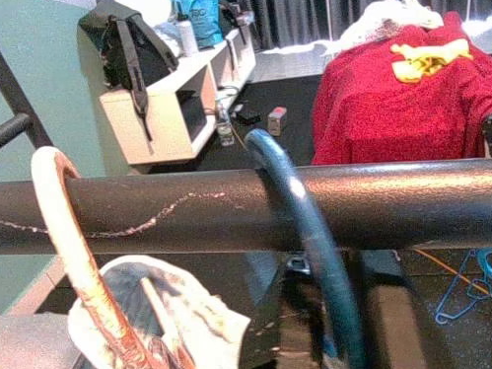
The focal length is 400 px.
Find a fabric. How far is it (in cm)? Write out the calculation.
Location: (422, 60)
Endpoints: (392, 64), (472, 57)
Size in pixels = √((472 − 392)² + (64 − 57)²) = 80 px
Actual size ≈ 22.8 cm
Depth = focal length × actual size ÷ size in pixels = 400 × 22.8 ÷ 80 = 114.0 cm
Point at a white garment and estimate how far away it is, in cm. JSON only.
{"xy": [383, 19], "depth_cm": 141.9}
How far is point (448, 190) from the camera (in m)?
0.092
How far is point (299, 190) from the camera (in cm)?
7.9
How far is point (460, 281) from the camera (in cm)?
111.7
